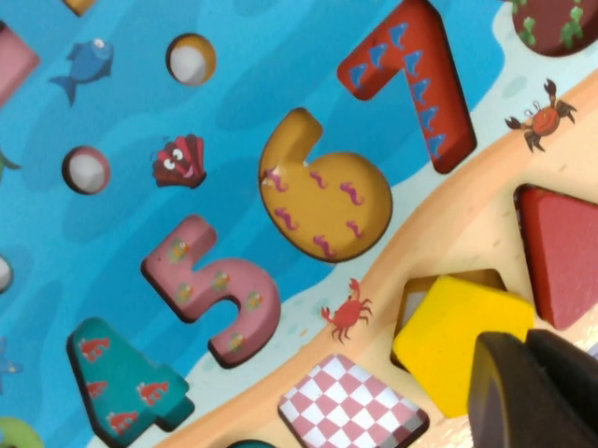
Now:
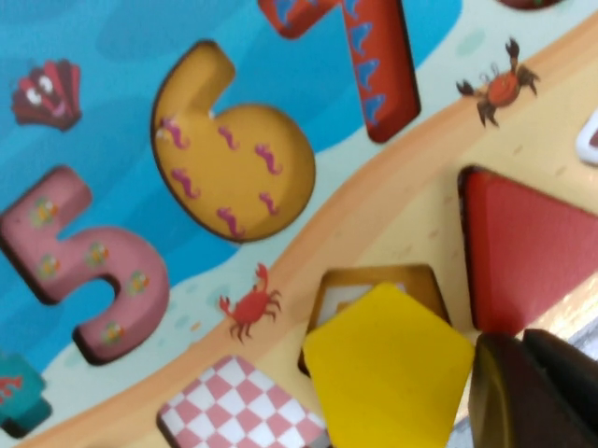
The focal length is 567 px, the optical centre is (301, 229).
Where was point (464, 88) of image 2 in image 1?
[512, 123]
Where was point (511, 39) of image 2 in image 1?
[548, 80]
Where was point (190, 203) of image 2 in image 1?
[290, 233]
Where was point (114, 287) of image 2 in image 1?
[237, 305]
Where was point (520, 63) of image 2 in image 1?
[558, 98]
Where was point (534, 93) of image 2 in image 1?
[572, 121]
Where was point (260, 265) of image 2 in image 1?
[352, 279]
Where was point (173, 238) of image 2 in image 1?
[281, 264]
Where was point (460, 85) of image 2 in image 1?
[508, 121]
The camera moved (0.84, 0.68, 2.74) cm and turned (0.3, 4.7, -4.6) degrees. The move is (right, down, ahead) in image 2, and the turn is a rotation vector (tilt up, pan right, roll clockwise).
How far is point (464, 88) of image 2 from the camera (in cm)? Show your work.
In image 1: (512, 123)
Lens distortion: small
Corrected for the turn = (512, 123) rotated by (-0.3, -4.7, 4.6) degrees = (468, 144)
Parallax in y = 144 − 88 = 56 px
Pixels from centre = 144 − 229 = -85 px
Depth = (focal length × move down − pixels from centre × move ahead) / parallax = (567 × 0.68 − (-85) × 2.74) / 56 = (385.56 − (-232.9)) / 56 = 618.46 / 56 = 11.0 cm
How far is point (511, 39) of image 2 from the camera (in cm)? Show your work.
In image 1: (548, 80)
Lens distortion: small
Corrected for the turn = (548, 80) rotated by (-0.3, -4.7, 4.6) degrees = (505, 106)
Parallax in y = 106 − 39 = 67 px
Pixels from centre = 106 − 229 = -123 px
Depth = (focal length × move down − pixels from centre × move ahead) / parallax = (567 × 0.68 − (-123) × 2.74) / 67 = (385.56 − (-337.02)) / 67 = 722.58 / 67 = 10.8 cm
